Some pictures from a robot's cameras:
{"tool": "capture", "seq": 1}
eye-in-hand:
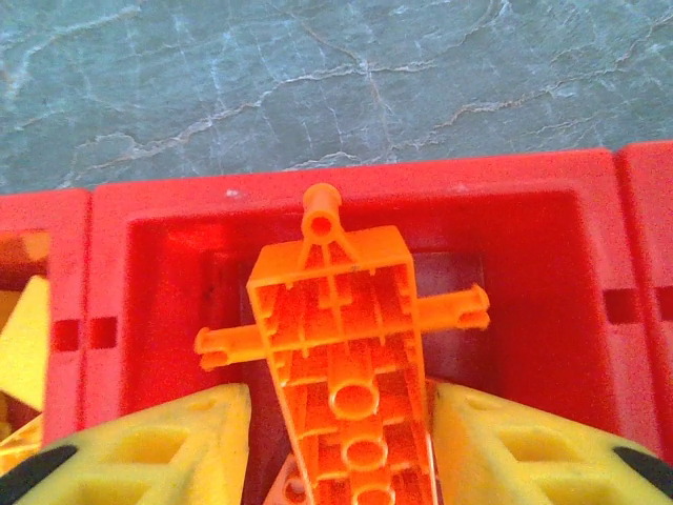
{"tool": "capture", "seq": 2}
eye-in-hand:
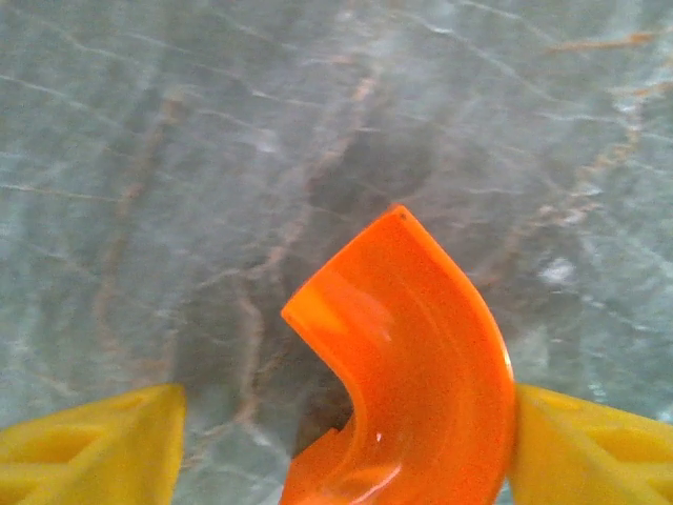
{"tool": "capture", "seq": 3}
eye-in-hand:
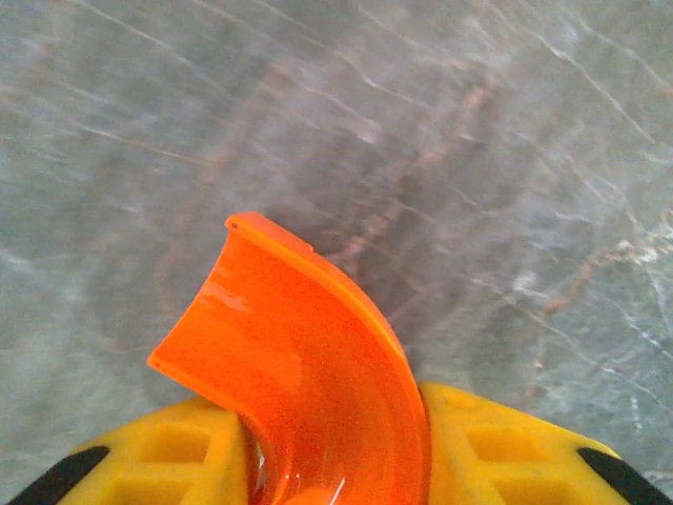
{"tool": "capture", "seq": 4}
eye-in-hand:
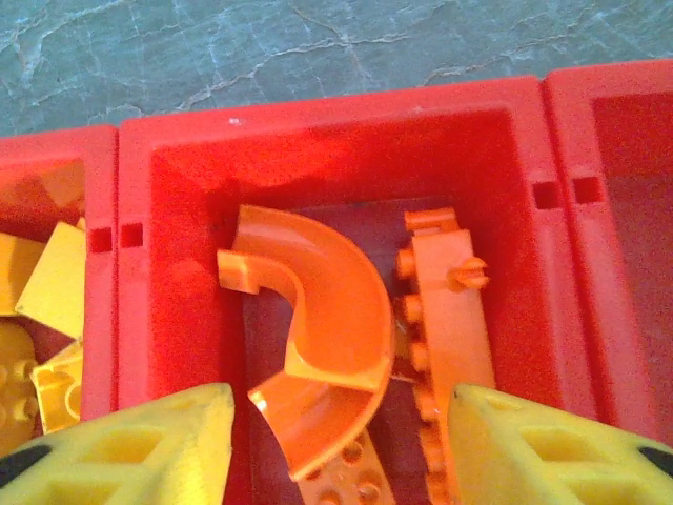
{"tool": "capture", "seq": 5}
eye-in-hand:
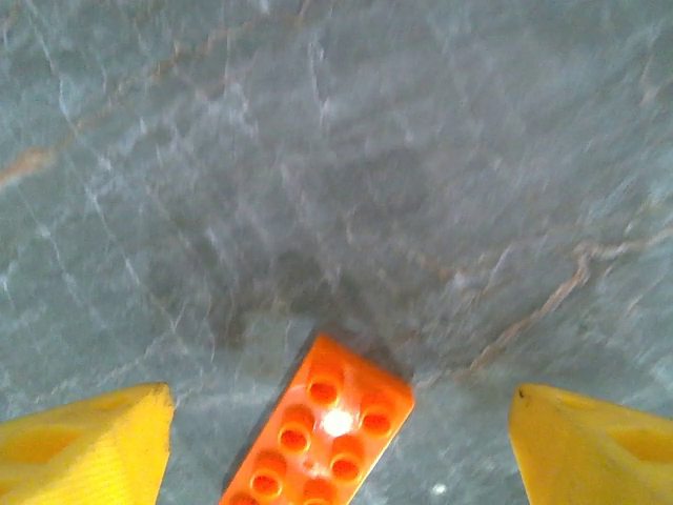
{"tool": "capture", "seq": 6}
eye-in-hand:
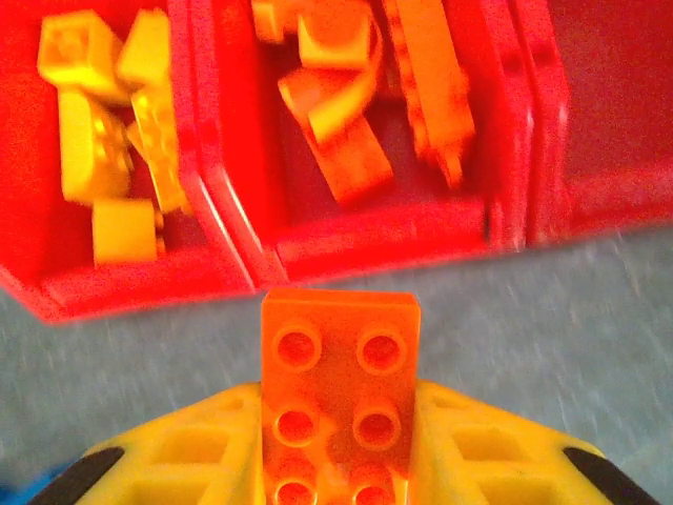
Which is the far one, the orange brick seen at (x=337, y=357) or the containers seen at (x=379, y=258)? the containers
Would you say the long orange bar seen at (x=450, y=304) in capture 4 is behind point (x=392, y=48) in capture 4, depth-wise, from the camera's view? no
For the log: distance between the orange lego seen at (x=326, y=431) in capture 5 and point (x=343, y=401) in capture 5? 1.0 cm
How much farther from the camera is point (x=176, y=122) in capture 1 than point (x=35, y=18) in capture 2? 9.1 cm
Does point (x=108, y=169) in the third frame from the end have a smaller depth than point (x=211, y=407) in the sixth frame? no
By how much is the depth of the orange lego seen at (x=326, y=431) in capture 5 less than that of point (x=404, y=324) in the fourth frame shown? 4.5 cm
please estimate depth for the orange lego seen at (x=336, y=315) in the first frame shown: 8.4 cm
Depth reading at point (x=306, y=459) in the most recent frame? 8.6 cm
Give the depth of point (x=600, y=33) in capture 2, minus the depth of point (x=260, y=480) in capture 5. -3.0 cm
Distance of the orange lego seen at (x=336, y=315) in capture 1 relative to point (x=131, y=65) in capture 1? 17.5 cm
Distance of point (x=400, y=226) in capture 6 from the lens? 17.1 cm
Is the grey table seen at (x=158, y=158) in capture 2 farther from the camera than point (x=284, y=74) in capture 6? no
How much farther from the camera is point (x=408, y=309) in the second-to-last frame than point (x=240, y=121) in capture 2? 2.2 cm
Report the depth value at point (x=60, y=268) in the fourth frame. 16.0 cm
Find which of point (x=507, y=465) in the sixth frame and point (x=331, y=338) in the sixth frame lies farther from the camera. point (x=331, y=338) in the sixth frame
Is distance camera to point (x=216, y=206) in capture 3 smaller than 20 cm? yes
